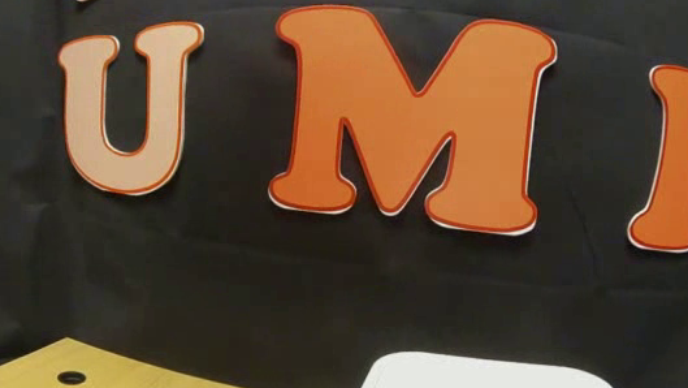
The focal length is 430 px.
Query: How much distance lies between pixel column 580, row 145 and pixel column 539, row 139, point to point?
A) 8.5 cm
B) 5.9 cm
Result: B
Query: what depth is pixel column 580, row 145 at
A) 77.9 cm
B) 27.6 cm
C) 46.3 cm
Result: C
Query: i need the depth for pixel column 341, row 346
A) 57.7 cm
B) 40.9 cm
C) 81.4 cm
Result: A
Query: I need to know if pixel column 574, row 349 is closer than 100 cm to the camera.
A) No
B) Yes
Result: B
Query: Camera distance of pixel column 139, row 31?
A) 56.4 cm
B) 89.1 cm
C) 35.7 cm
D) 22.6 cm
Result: A
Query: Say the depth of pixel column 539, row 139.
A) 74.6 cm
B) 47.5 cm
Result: B
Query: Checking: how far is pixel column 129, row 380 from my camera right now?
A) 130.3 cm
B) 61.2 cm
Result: B
